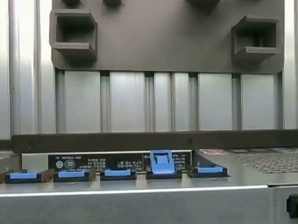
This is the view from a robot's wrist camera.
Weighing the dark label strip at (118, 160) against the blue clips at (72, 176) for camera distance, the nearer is the blue clips.
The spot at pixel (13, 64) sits 29 cm from the camera.
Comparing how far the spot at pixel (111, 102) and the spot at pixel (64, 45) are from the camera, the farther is the spot at pixel (111, 102).
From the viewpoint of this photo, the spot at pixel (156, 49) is 29 cm away.
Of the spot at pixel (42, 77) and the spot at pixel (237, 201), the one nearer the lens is the spot at pixel (237, 201).
